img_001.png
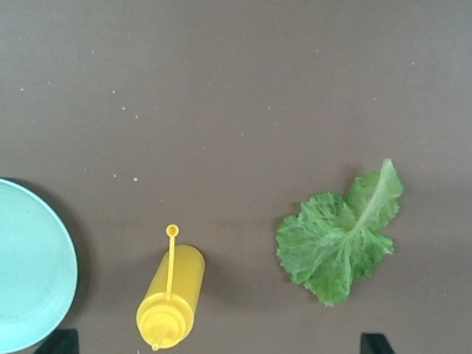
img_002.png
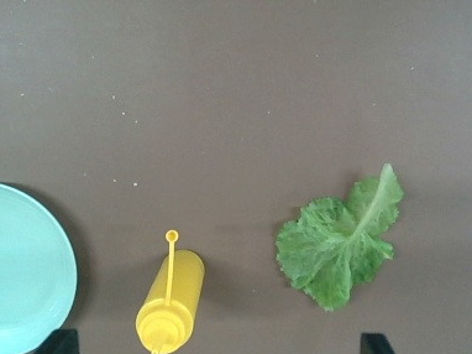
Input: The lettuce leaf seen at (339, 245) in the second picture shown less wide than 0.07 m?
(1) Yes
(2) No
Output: 2
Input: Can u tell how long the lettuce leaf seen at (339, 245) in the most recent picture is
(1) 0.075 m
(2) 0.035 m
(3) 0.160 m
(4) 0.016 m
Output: 3
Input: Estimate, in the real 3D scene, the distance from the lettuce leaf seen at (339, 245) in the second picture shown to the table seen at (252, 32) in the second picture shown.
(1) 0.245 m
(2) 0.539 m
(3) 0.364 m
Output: 1
